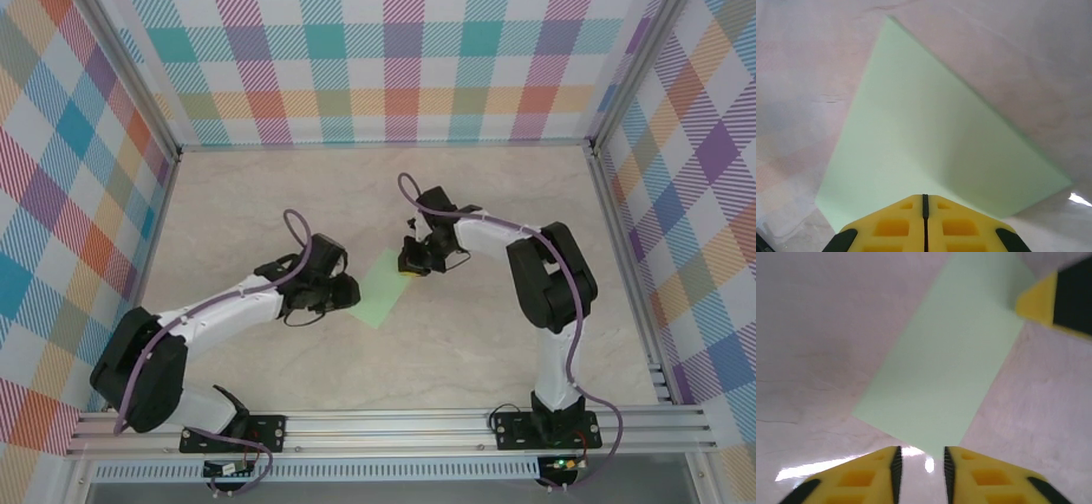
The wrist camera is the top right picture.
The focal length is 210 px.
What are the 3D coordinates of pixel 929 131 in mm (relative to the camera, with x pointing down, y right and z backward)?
(3, 3, -98)

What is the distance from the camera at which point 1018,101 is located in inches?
2.87

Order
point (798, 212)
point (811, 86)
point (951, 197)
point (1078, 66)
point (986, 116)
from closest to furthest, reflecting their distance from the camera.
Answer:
point (1078, 66)
point (986, 116)
point (951, 197)
point (811, 86)
point (798, 212)

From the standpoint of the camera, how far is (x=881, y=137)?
118mm

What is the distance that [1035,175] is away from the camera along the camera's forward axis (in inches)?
3.08

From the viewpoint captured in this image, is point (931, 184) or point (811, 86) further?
point (811, 86)

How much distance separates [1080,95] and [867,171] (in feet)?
0.389

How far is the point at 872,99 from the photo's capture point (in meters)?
0.112

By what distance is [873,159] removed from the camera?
0.129m

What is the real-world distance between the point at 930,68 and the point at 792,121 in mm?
142

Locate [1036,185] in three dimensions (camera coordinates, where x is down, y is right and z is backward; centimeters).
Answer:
(2.3, 4.3, -7.9)

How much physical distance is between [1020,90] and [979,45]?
0.069ft

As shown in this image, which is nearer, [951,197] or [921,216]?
[921,216]

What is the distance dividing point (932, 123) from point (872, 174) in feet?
0.205

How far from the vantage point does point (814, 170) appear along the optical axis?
0.181 meters

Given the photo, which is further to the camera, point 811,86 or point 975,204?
point 811,86

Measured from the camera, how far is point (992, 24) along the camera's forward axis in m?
0.069

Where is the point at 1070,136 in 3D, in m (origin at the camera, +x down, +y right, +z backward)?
(0.003, 0.047, -0.068)

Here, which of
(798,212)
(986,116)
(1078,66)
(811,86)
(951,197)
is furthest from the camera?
(798,212)

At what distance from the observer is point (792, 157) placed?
0.199 metres

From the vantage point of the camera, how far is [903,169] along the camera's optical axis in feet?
0.385

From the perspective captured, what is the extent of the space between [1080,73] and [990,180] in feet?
0.167

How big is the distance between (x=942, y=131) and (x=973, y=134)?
0.047 feet
